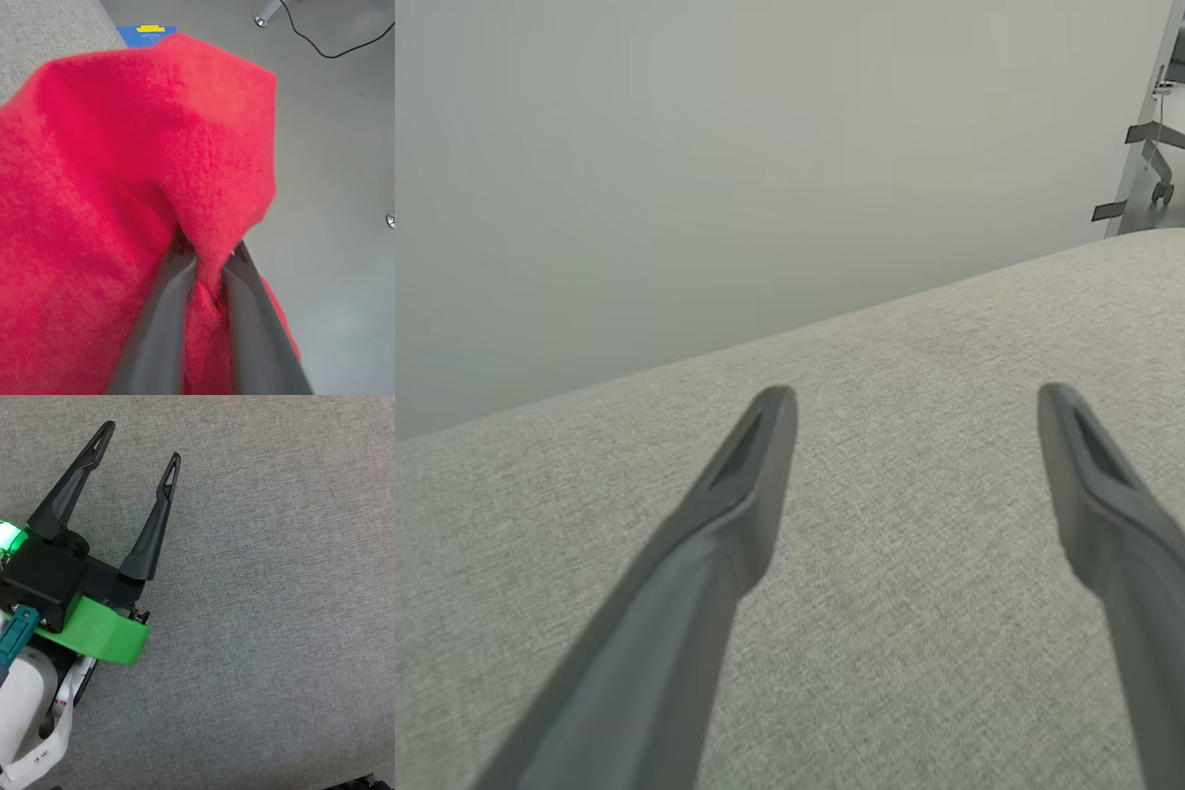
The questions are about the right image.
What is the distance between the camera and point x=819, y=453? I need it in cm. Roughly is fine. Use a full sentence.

Point x=819, y=453 is at a depth of 22 cm.

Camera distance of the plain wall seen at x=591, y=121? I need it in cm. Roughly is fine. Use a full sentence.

The distance between the lens and the plain wall seen at x=591, y=121 is 40 cm.

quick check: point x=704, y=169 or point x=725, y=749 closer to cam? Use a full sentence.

In this photo, of point x=704, y=169 and point x=725, y=749, the one closer to the camera is point x=725, y=749.

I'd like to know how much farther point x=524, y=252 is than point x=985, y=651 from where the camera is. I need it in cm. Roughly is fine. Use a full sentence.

Point x=524, y=252 sits deeper in the scene than point x=985, y=651, by 27 cm.

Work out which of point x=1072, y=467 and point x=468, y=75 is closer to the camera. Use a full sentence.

Of point x=1072, y=467 and point x=468, y=75, the shallower in depth is point x=1072, y=467.

